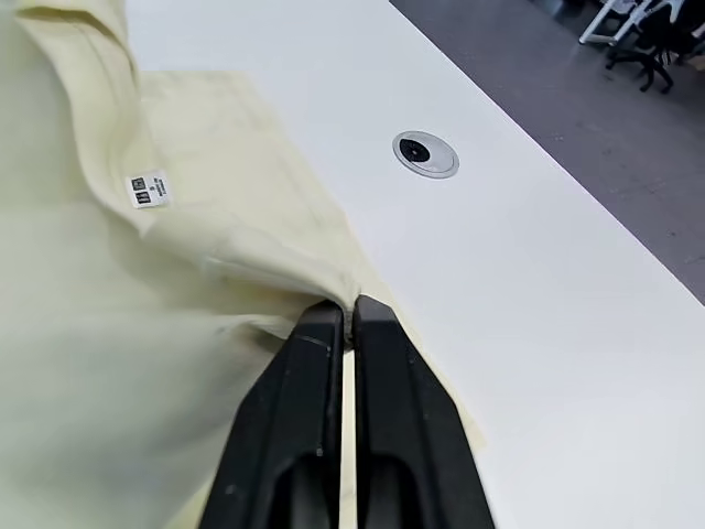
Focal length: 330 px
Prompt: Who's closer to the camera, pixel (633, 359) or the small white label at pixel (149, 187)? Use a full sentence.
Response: Between the small white label at pixel (149, 187) and pixel (633, 359), the nearer to the camera turns out to be the small white label at pixel (149, 187).

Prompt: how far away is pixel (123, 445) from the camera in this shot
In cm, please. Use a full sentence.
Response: Pixel (123, 445) is at a depth of 12 centimetres.

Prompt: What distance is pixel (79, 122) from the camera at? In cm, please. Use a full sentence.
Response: Pixel (79, 122) sits 16 centimetres from the camera.

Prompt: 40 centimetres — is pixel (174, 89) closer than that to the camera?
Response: Yes

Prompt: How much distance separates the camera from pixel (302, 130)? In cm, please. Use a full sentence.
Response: The depth of pixel (302, 130) is 26 centimetres.

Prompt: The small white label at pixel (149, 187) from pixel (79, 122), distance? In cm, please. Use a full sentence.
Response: The real-world distance between the small white label at pixel (149, 187) and pixel (79, 122) is approximately 4 centimetres.

